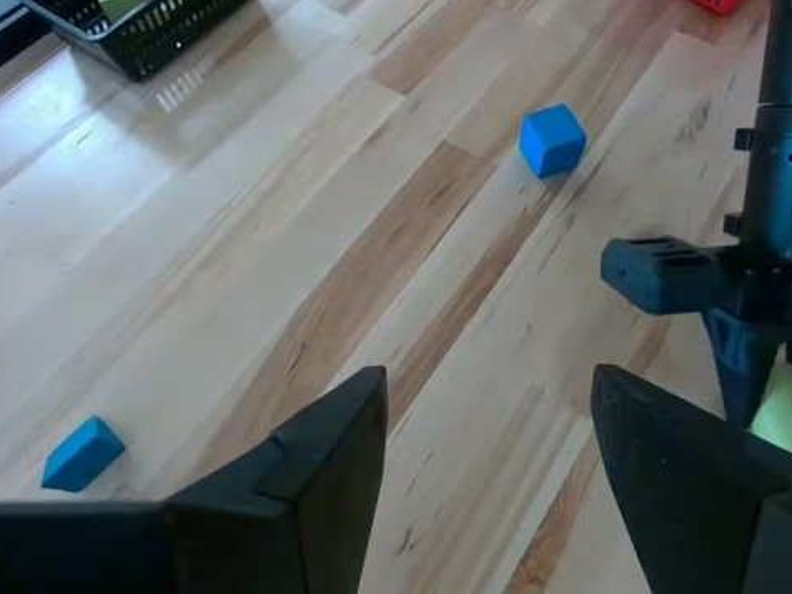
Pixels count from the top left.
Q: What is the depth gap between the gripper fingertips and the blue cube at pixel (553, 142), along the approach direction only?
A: 25.1 centimeters
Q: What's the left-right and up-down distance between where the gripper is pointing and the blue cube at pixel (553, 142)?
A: right: 5.4 centimeters, up: 3.3 centimeters
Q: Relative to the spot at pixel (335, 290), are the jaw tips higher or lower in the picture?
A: lower
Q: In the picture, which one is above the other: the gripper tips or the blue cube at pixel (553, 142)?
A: the blue cube at pixel (553, 142)
